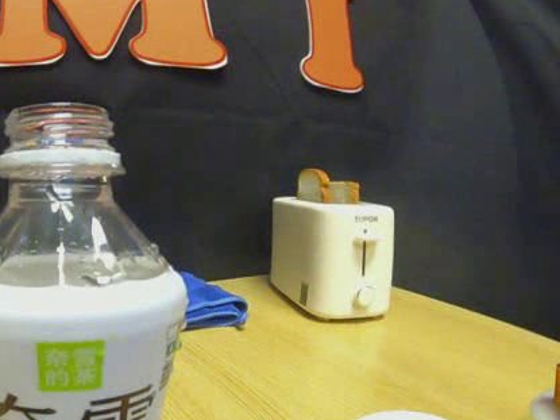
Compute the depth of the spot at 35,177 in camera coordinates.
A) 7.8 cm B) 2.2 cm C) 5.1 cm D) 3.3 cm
A

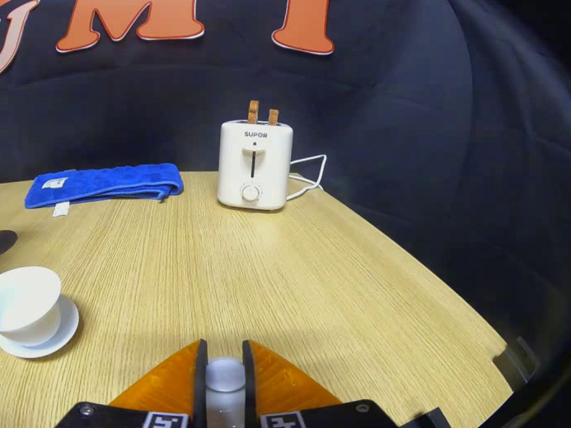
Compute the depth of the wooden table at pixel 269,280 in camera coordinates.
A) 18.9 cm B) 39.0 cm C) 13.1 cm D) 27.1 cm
D

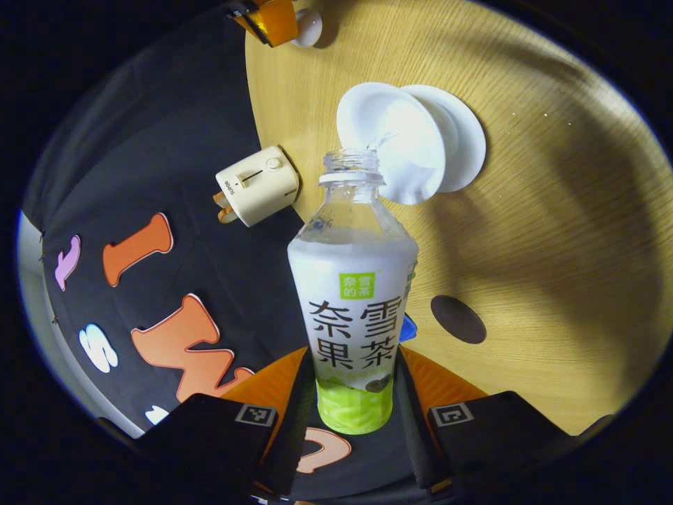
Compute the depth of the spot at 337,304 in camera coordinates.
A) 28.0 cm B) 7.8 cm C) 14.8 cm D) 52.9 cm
B

